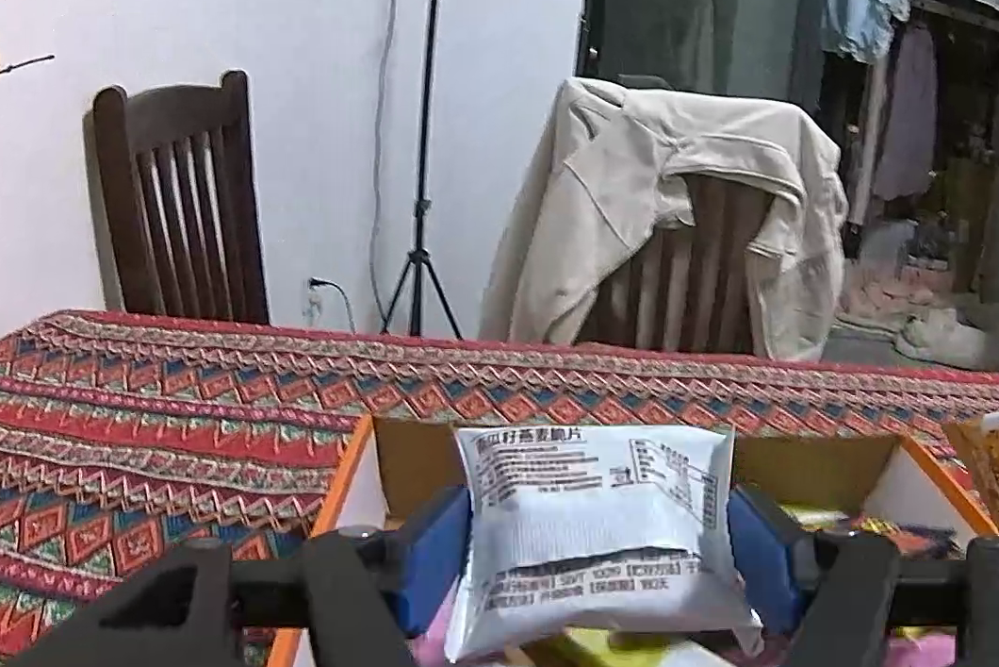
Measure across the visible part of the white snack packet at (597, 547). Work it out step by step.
Real size ~ 4.1 cm
Endpoints: (591, 426), (602, 628)
Apparent size = sqrt((602 - 591)**2 + (628 - 426)**2) = 202 px
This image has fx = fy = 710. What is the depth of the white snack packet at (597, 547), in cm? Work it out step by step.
Distance = focal length * real size / apparent size = 710 * 4.1 / 202 = 14.4 cm
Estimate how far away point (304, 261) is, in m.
1.399
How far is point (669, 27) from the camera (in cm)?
190.9
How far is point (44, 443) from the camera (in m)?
0.390
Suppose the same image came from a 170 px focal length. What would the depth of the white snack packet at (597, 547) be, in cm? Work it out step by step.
Distance = focal length * real size / apparent size = 170 * 4.1 / 202 = 3.5 cm
